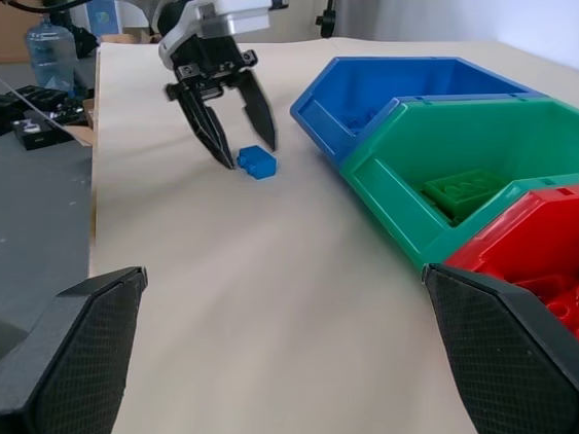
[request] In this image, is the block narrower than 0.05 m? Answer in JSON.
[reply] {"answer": true}
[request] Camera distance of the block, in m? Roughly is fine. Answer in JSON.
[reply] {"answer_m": 0.34}
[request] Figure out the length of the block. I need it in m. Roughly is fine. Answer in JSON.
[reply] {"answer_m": 0.04}
